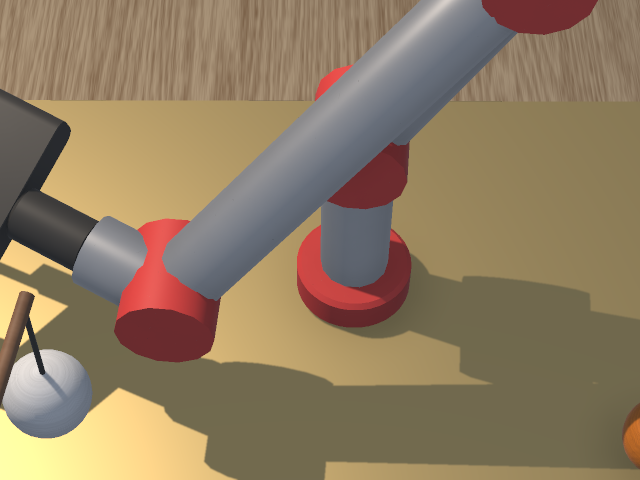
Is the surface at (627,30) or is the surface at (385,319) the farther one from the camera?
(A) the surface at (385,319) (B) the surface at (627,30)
B
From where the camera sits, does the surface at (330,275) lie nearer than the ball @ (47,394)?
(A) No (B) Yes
A
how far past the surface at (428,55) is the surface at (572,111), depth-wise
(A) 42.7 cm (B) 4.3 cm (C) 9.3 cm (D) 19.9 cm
A
